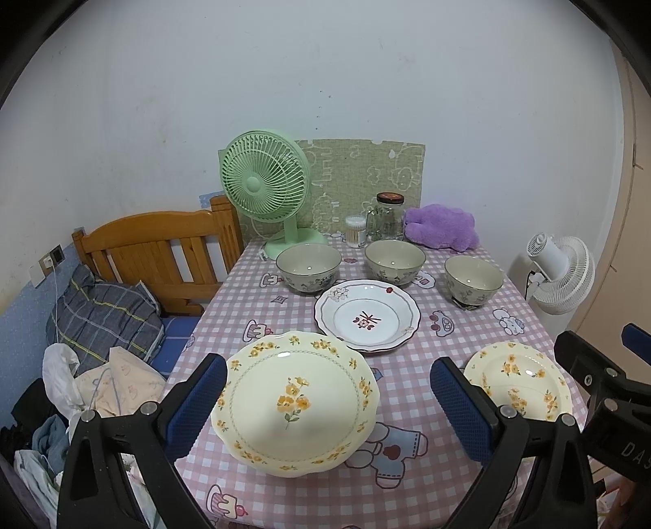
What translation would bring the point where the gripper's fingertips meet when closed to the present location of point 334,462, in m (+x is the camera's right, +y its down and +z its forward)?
(0.007, 0.150, 0.081)

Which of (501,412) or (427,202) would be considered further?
(427,202)

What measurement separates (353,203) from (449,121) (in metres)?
0.386

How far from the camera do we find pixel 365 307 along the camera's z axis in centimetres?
46.0

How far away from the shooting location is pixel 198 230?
0.729 m

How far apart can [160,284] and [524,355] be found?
1172mm

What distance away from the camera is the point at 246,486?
20.9 centimetres

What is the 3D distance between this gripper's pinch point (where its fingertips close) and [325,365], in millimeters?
232

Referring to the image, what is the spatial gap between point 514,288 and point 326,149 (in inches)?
24.14

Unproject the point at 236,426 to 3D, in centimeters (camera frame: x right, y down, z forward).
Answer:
(-11.4, 17.7, 26.1)

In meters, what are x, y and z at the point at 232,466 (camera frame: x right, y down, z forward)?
(-0.116, 0.222, 0.228)

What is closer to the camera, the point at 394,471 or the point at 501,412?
the point at 501,412

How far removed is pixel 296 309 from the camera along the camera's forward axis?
471 millimetres

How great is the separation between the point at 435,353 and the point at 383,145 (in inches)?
21.44

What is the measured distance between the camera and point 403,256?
53.4 centimetres

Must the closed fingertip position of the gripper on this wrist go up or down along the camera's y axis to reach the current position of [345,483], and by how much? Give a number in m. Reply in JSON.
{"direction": "down", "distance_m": 0.190}

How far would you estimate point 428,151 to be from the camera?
0.597 m

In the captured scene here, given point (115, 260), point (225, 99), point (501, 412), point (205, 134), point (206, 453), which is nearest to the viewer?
point (501, 412)

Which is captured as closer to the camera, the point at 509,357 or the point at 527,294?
the point at 509,357

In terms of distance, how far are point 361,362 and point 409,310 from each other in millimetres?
145

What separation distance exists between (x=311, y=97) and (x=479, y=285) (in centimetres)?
62.2

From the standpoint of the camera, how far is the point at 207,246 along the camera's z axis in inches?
31.26

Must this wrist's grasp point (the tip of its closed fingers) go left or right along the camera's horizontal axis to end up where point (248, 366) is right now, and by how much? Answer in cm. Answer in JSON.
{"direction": "left", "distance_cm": 11.6}

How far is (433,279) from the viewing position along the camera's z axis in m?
0.535

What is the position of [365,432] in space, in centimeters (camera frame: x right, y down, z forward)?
(4.1, 16.4, 24.1)

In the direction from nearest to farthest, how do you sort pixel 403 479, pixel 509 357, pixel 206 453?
1. pixel 403 479
2. pixel 206 453
3. pixel 509 357

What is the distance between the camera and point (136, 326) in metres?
0.709
